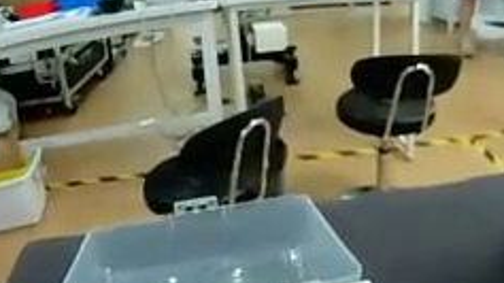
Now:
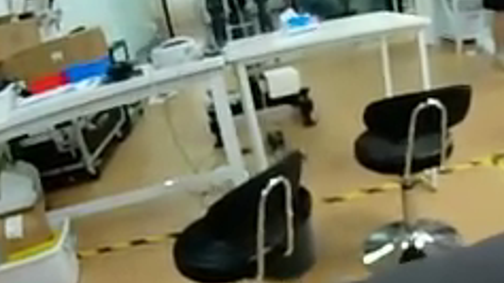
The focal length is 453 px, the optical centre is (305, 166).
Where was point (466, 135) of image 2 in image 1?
[448, 110]
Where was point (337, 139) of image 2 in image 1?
[318, 99]
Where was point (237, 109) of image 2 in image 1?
[223, 59]
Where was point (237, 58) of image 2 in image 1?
[230, 3]
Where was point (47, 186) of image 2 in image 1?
[23, 115]
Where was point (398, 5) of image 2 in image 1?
out of view
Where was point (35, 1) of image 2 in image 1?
out of view
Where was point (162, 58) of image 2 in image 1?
out of view
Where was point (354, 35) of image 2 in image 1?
out of view
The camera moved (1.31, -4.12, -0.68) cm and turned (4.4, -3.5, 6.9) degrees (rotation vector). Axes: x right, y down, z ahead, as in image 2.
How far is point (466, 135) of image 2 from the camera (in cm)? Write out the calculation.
In image 1: (448, 110)
Lens distortion: too large to triangulate
Depth ≈ 243.5 cm
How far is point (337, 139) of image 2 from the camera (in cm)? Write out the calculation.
In image 1: (318, 99)
Lens distortion: small
With the camera's turn undone = (318, 99) rotated by (-4.4, 3.5, -6.9) degrees = (339, 131)
Parallax in y = 131 − 139 = -8 px, too small to triangulate
Depth ≈ 272.4 cm
